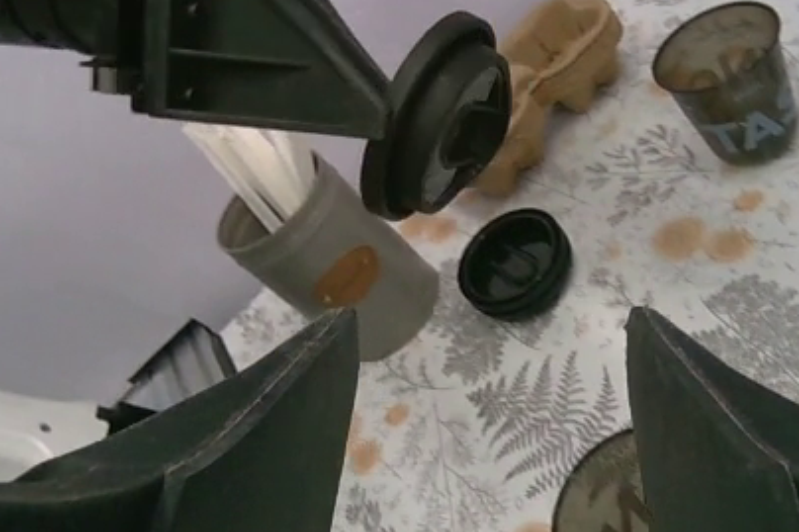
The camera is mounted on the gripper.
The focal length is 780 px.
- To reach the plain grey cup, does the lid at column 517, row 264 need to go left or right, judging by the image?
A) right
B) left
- B
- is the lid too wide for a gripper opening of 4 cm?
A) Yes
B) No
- A
